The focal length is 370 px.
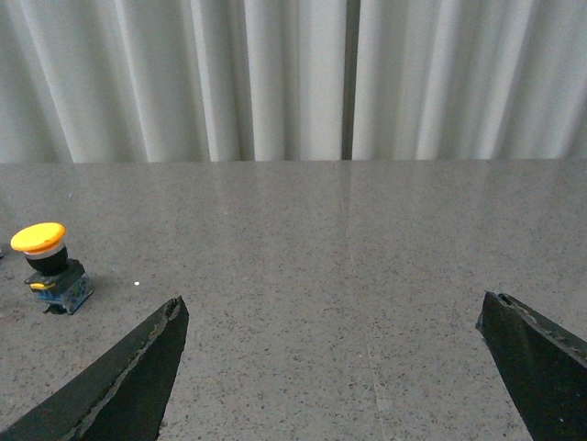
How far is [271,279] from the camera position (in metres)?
0.371

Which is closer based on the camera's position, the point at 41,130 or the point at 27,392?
the point at 27,392

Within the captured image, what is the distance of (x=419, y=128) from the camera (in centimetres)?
67.3

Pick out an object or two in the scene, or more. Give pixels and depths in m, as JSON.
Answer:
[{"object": "yellow button", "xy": [48, 267], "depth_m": 0.306}]

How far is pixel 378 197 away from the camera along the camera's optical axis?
0.536 metres

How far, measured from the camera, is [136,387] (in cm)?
7.3

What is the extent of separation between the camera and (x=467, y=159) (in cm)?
70.8

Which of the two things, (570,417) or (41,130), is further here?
(41,130)

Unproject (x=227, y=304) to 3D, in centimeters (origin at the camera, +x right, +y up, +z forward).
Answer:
(-6.2, -7.4, 33.9)

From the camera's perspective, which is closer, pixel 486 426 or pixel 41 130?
pixel 486 426

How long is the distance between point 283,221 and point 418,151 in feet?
1.181

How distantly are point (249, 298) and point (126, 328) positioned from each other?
0.360 feet

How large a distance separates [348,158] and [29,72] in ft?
1.988

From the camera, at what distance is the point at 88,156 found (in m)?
0.693

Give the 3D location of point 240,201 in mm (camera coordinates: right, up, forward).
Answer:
(-76, 33, 525)

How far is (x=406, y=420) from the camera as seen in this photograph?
0.792 ft

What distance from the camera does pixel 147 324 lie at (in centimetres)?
8.4

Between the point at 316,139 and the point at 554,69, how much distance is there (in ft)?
1.386
